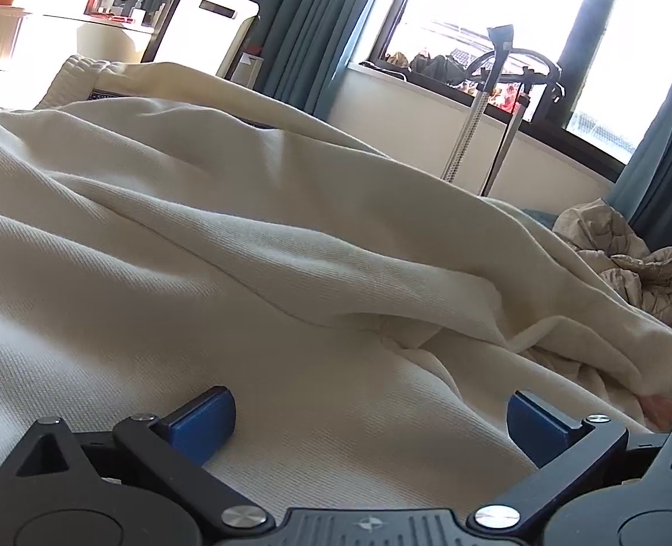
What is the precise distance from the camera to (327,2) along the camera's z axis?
1.53 metres

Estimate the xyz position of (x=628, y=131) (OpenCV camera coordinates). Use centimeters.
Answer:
(122.9, -62.3, 145.3)

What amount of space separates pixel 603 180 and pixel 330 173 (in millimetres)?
1617

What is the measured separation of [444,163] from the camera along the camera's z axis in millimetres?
1610

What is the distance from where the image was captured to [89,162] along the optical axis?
0.21m

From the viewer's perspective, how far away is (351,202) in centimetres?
26.6

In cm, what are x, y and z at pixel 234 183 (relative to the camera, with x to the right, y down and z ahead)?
(-6.0, -5.3, 24.7)

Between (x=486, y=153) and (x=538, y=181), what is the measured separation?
23.9 cm

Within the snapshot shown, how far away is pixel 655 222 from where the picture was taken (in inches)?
51.47

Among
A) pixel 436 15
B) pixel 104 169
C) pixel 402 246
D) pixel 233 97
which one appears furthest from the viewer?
pixel 436 15

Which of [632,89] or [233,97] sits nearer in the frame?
[233,97]

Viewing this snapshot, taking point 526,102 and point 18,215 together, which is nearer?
point 18,215

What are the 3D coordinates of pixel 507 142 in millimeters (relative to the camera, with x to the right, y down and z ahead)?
(516, -405, 1201)

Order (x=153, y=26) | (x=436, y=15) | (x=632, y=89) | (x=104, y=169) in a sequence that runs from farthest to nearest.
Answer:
(x=436, y=15)
(x=632, y=89)
(x=153, y=26)
(x=104, y=169)

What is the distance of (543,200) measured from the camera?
5.024ft

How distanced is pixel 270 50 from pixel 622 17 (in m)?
1.55

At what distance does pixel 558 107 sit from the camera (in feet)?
5.02

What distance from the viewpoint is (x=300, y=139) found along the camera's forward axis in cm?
28.4

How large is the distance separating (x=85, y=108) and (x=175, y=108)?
67 mm

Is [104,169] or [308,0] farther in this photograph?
[308,0]

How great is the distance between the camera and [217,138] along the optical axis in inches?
10.30

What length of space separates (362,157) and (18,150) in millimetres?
213

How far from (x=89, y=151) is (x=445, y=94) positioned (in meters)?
1.62
